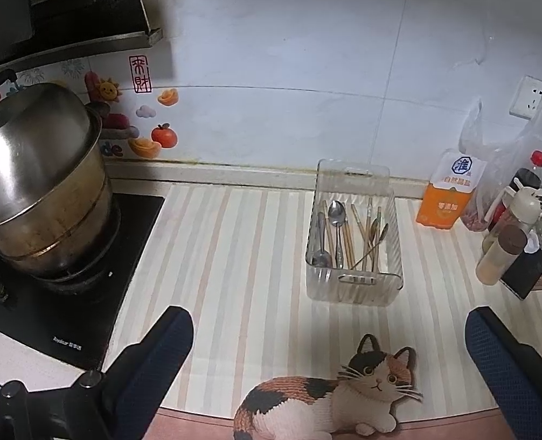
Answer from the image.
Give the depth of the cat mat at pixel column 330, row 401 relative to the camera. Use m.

0.413 meters

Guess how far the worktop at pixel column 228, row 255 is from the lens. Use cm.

59.6 centimeters

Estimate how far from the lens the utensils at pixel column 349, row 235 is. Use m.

0.618 meters

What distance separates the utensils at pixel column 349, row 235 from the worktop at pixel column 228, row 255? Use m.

0.231 meters

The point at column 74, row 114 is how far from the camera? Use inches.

17.0 inches

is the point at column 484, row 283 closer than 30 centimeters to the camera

No

